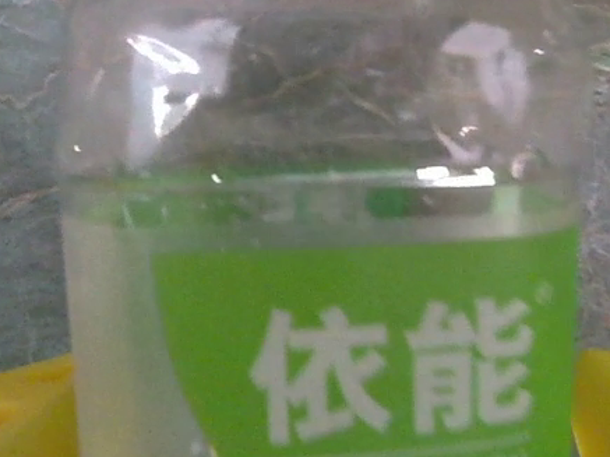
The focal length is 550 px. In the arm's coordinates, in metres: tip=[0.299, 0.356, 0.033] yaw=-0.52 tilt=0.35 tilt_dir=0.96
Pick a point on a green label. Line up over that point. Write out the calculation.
Green label: at (348, 299)
Spot straight below the gripper: (352, 337)
Offset right in the image ≈ -0.003 m
Offset up in the image ≈ 0.029 m
Image right, in the arm's axes = (cos(yaw), sin(yaw)) = (cos(-0.52), sin(-0.52)) = (0.868, -0.497)
Image up, in the arm's axes = (-sin(yaw), cos(yaw)) = (0.497, 0.868)
Move = offset right × image right + offset up × image up = -0.003 × (0.868, -0.497) + 0.029 × (0.497, 0.868) = (0.012, 0.027) m
New position = tip + move = (0.299, 0.356) + (0.012, 0.027) = (0.311, 0.383) m
Length of the move = √(0.012² + 0.027²) = 0.030 m
Lined up to begin with (within 0.02 m)? 0.030 ≥ 0.02, so no
